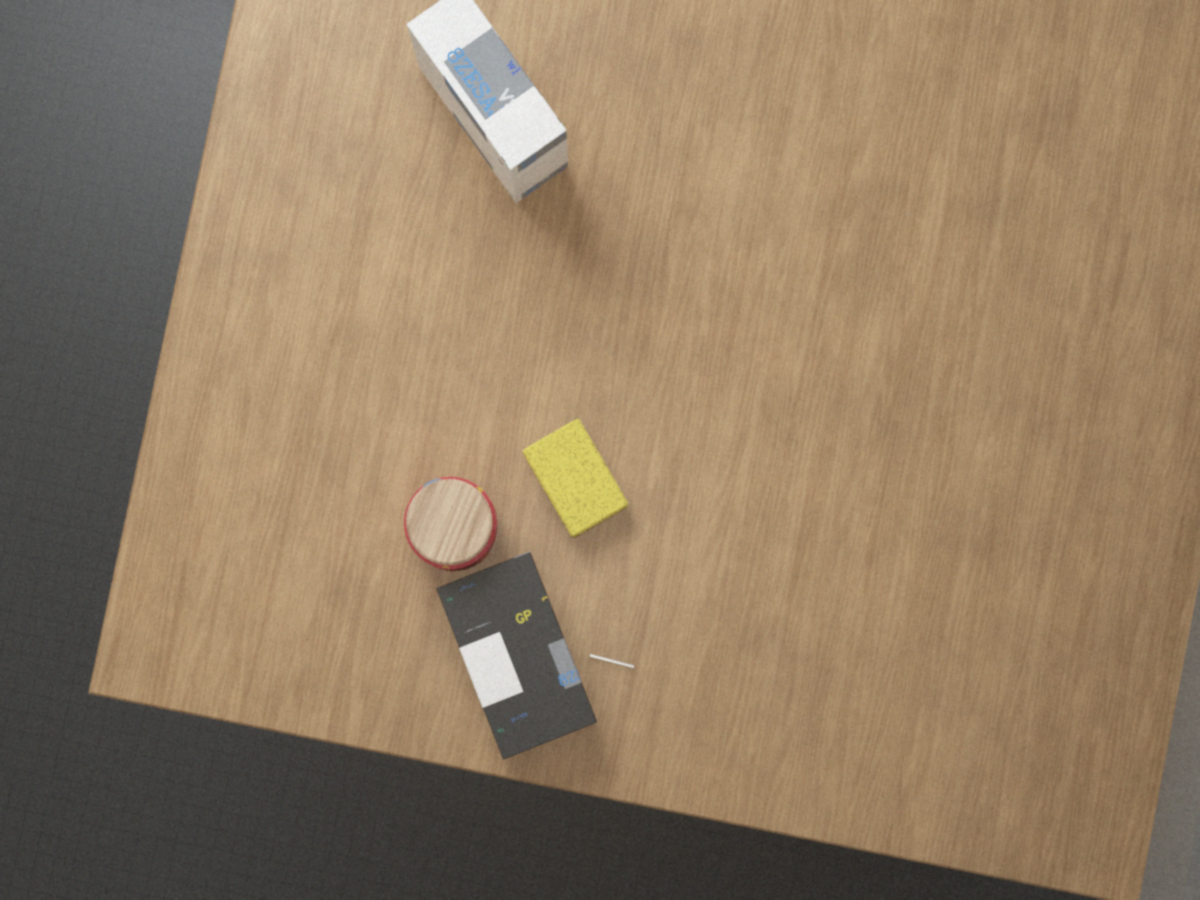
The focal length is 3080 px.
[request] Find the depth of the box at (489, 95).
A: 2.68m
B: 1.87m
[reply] A: 2.68m
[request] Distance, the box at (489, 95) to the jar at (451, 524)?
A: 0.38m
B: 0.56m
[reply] A: 0.38m
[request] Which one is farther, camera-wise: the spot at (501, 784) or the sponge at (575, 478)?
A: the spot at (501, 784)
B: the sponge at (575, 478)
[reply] A: the spot at (501, 784)
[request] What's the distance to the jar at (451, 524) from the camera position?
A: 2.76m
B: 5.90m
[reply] A: 2.76m
